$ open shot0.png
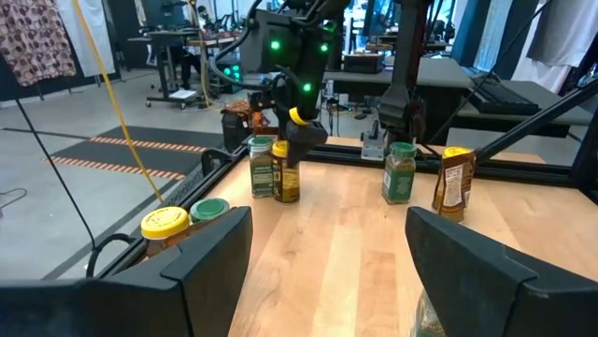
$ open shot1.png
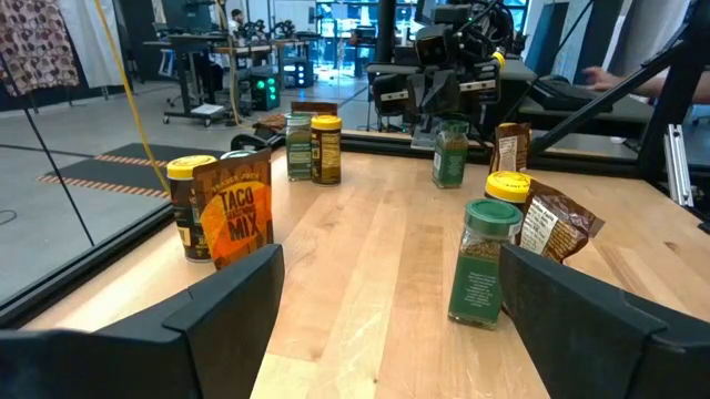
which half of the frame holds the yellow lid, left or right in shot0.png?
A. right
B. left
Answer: B
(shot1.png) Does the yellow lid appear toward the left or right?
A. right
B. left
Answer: A
